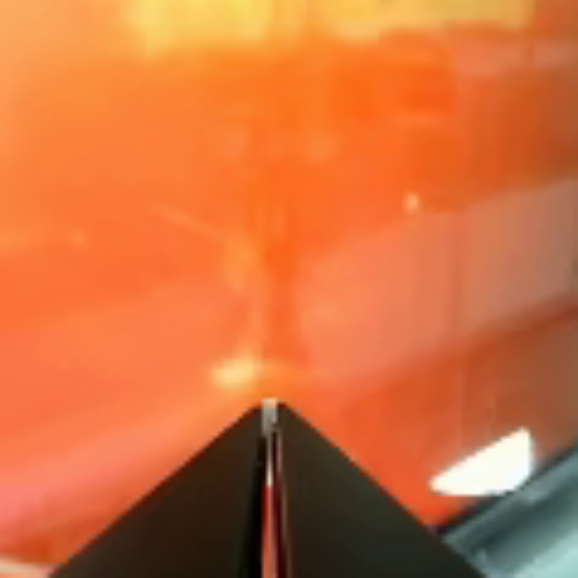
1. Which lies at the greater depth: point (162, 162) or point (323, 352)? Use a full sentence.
When point (162, 162) and point (323, 352) are compared by camera distance, the farther is point (323, 352).
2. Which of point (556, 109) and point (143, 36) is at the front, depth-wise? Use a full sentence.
In this photo, of point (556, 109) and point (143, 36), the one closer to the camera is point (143, 36).
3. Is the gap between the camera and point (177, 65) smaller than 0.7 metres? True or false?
True.
